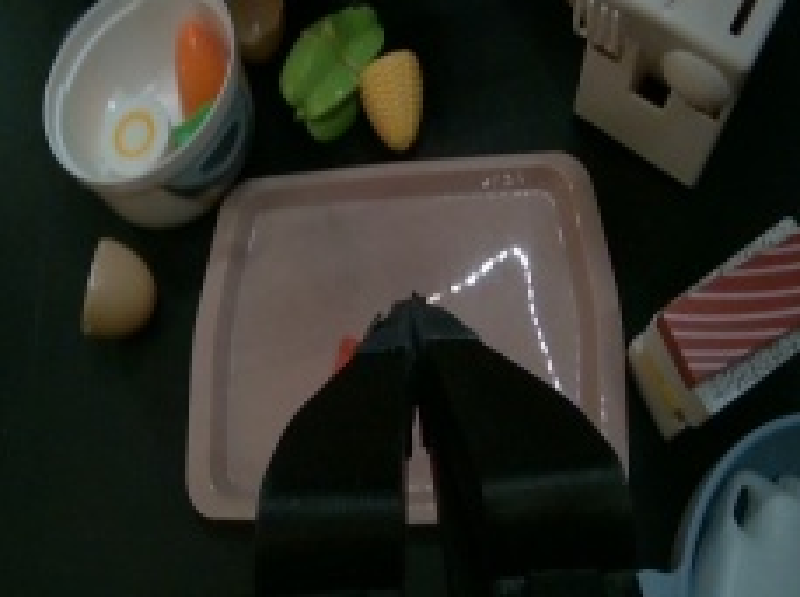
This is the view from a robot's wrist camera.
For grasp planning, which is the physically smaller object: the bowl near 155,85 or the corn? -> corn
Seen in the photo, is the corn positioned left or right of the bowl near 155,85? -> right
Which way, left or right, should the pink tray near 291,288 be dragged across the image to reach the bowl near 155,85? -> left
If you start at the pink tray near 291,288 and move toward the bowl near 155,85 in the picture, do you go down or up? -> up
To get the corn onto the pink tray near 291,288, is the required image direction down or up? -> down
